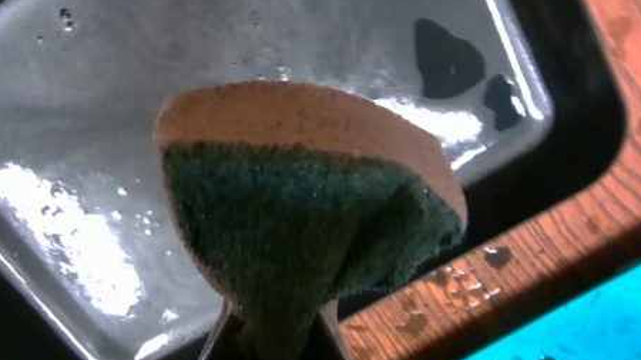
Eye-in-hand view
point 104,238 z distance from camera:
20.8cm
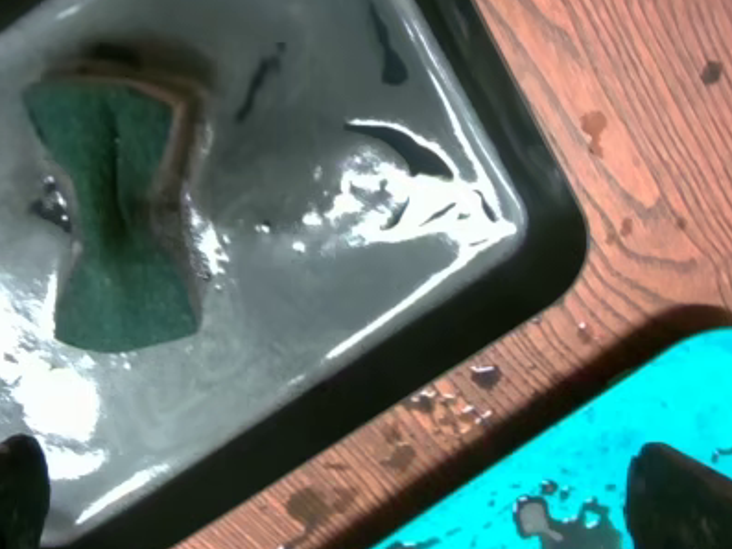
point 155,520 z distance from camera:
24.3cm
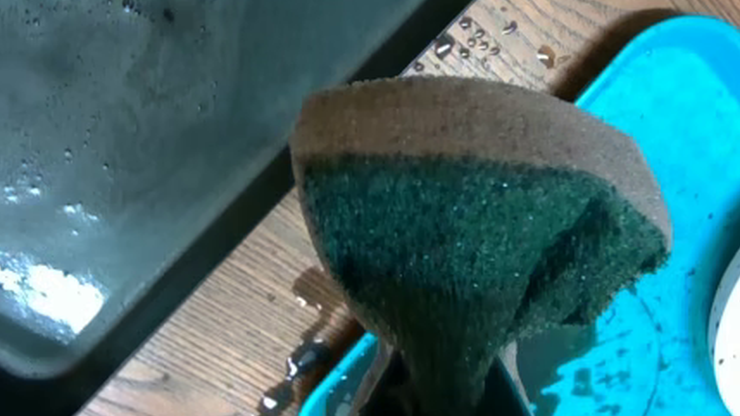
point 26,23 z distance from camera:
21.3cm
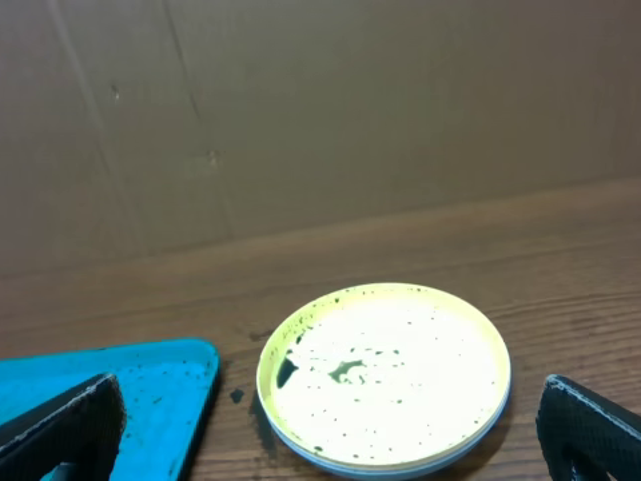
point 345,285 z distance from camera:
47.6cm
